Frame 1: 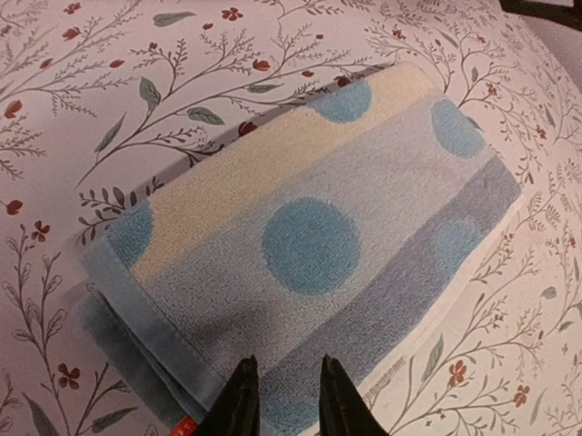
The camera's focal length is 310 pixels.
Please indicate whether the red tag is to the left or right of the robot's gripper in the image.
left
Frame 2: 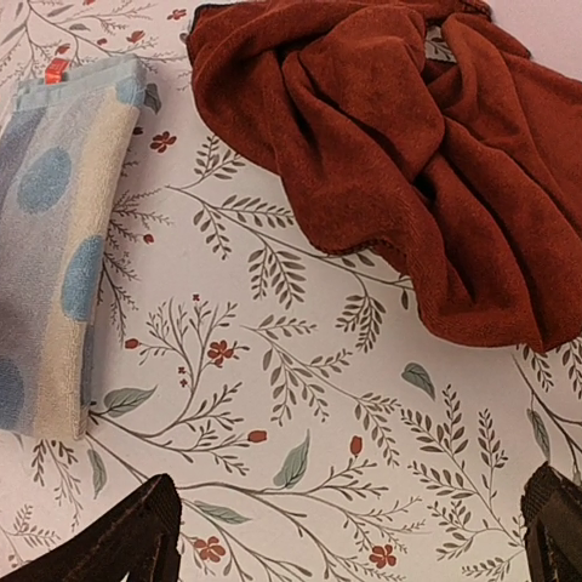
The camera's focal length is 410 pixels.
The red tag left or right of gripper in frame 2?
left
